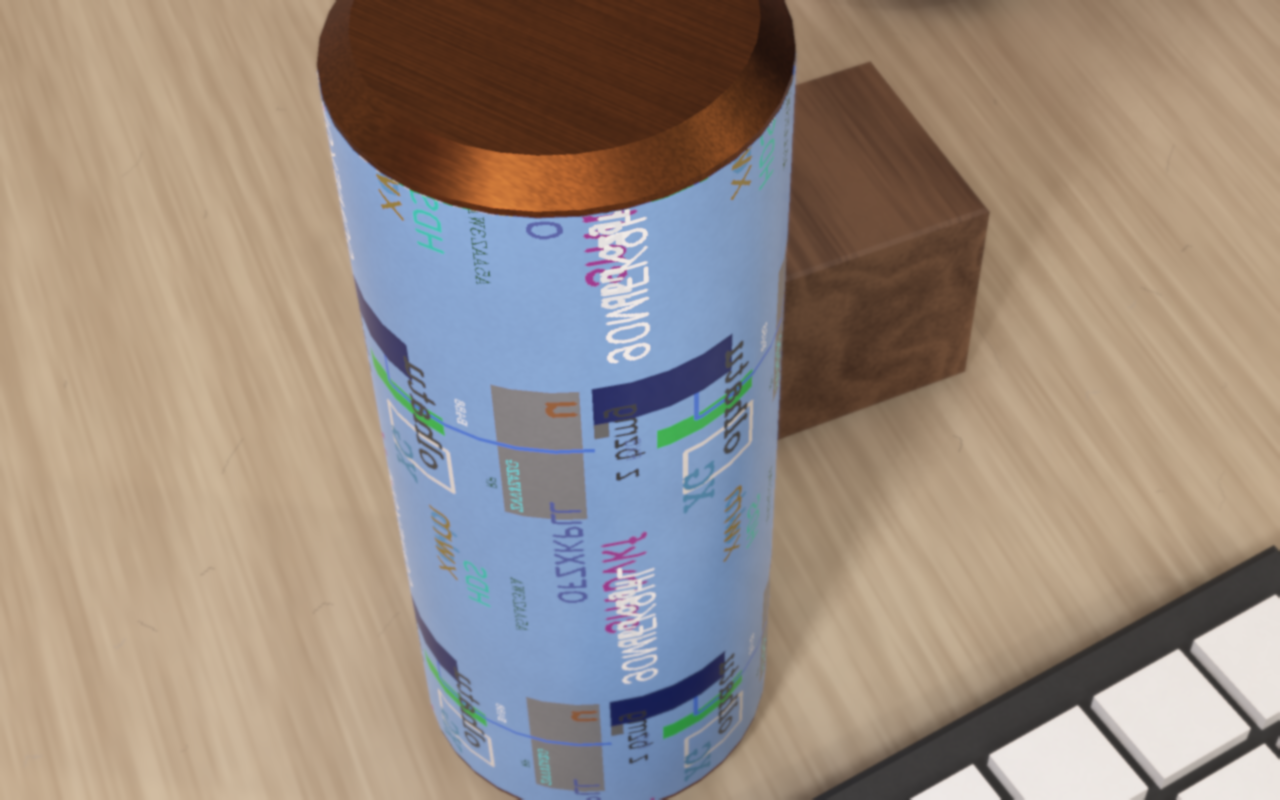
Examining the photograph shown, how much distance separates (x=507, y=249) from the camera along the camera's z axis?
0.711 ft

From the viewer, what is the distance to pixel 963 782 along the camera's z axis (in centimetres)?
29.6

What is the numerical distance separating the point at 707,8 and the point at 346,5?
4.0cm

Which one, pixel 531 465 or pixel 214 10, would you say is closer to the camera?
pixel 531 465

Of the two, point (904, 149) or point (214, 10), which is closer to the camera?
point (904, 149)

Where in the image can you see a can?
[575,363]

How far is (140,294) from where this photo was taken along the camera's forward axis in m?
0.384

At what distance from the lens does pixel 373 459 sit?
1.174 feet

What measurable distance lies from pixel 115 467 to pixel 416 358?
13.7cm

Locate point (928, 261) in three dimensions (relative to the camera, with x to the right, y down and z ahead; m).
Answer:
(0.047, -0.023, 0.339)

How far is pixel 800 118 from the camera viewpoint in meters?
0.351

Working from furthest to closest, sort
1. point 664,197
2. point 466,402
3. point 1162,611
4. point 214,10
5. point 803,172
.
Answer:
point 214,10
point 803,172
point 1162,611
point 466,402
point 664,197

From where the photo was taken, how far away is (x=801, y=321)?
33.7 centimetres

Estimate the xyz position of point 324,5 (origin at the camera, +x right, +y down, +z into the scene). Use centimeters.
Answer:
(-6.7, -8.3, 43.7)

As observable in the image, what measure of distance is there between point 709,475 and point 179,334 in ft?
0.508

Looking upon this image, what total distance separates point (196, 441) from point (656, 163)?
17.1 cm

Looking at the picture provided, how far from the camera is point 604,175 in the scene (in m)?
0.212

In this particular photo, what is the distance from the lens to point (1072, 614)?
334mm
